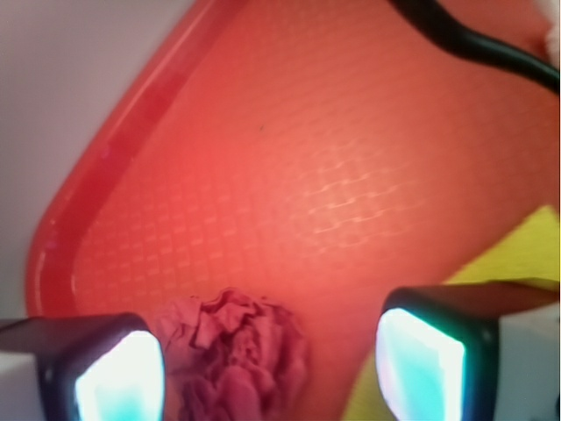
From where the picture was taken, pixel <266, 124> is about 13.7cm away.
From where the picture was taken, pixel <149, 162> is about 14.8cm away.
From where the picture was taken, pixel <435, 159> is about 11.5cm away.
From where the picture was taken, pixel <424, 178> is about 11.4cm away.
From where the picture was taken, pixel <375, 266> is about 11.2cm away.
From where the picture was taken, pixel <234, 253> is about 12.7cm away.
